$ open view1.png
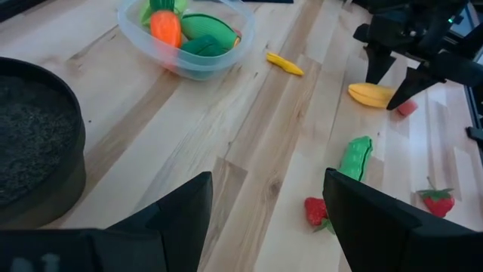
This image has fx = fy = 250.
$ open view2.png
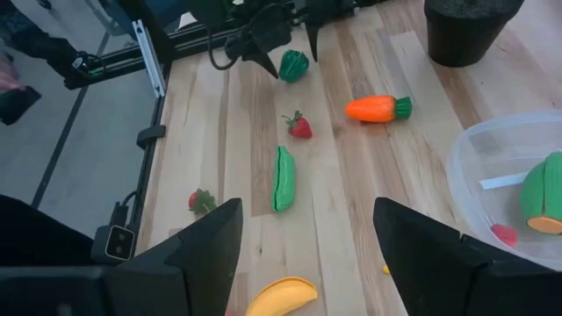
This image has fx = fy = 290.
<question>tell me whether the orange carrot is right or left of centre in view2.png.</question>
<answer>right</answer>
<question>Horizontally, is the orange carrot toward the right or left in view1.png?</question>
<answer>left</answer>
